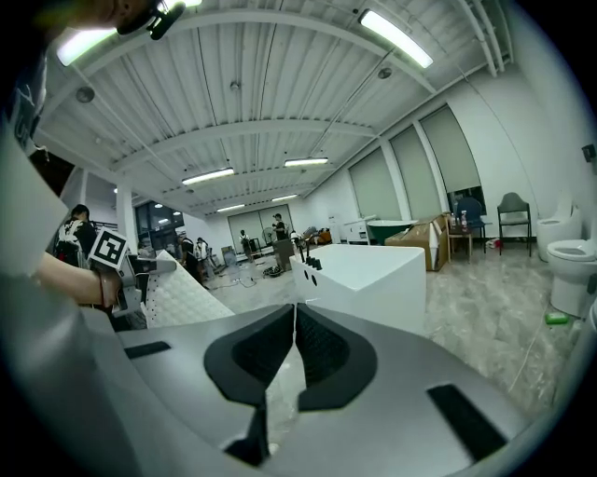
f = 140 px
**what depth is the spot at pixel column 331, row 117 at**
Somewhere near 91.6 inches.

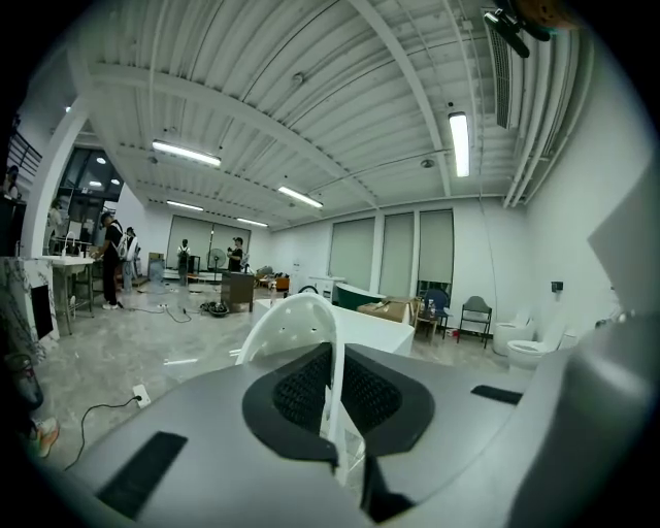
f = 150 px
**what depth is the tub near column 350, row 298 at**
Somewhere near 138.1 inches.

